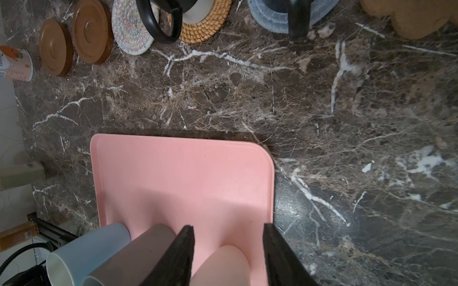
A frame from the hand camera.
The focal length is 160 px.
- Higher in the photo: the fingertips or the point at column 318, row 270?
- In the photo, the fingertips appear higher than the point at column 318, row 270.
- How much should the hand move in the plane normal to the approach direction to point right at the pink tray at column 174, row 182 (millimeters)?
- Go 93 millimeters to the left and 97 millimeters down.
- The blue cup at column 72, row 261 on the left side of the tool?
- yes
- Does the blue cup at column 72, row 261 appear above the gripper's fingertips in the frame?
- No.
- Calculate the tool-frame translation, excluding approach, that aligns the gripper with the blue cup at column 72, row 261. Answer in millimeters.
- The sideways and vertical offset from the gripper's axis to the blue cup at column 72, row 261 is 247 millimeters to the left and 186 millimeters down.
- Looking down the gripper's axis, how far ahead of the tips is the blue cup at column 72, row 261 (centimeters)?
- Around 8.9 centimeters forward.
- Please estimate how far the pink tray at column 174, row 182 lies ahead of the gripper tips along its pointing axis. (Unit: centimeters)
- 16.0 centimeters from the fingertips.
